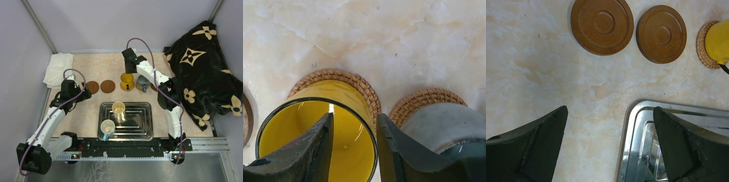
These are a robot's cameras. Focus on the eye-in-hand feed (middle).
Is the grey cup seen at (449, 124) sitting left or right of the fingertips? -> right
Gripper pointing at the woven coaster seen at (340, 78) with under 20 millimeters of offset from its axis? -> no
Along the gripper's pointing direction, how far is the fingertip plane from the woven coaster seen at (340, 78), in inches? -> 3.2 inches
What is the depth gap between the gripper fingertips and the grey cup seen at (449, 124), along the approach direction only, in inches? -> 0.4 inches
